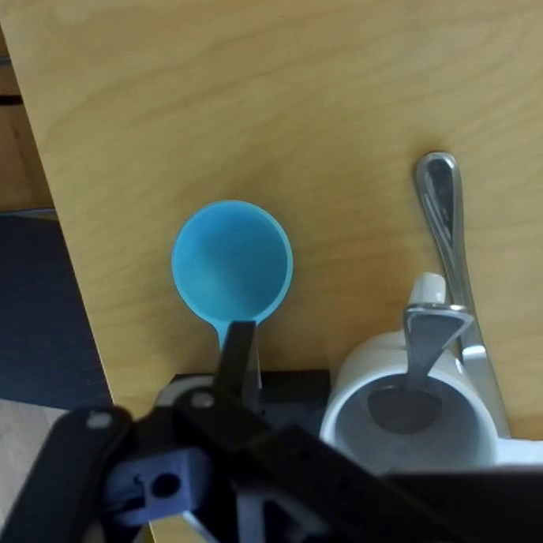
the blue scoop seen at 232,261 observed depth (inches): 14.4
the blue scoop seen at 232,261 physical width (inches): 2.9
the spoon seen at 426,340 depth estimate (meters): 0.221
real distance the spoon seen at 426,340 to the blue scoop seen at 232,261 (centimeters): 17.5
